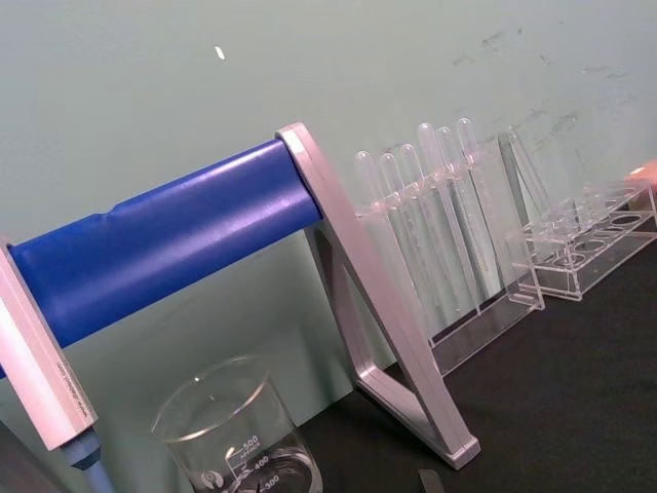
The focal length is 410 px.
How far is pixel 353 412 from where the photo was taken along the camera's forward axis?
1.465 feet

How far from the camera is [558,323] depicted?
44.8 centimetres

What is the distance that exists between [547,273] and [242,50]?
0.471 metres

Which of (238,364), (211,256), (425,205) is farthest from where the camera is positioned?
(425,205)

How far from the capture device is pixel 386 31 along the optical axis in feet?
1.645

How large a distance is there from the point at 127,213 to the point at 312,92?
0.287m

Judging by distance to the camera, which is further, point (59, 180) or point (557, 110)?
point (557, 110)

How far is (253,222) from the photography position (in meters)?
0.282

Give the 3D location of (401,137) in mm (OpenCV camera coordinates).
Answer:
(92, -132, 518)

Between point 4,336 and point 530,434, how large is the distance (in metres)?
0.382

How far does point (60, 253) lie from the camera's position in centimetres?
24.3

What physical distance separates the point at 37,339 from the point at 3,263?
4.3cm

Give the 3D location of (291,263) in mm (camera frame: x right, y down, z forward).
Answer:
(-45, 27, 468)

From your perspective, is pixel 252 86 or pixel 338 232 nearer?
pixel 338 232

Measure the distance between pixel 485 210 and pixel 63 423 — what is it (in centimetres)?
50.1

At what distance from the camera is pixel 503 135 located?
1.873 ft

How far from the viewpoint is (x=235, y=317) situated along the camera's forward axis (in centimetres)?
44.8

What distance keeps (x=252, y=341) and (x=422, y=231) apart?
246mm

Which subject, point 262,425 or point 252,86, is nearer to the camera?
point 262,425

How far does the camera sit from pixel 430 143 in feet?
1.718

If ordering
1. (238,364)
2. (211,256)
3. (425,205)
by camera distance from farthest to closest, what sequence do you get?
(425,205) → (238,364) → (211,256)

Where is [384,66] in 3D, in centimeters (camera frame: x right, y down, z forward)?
(6.8, -21.7, 50.4)

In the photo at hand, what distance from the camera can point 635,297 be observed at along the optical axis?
1.452 ft
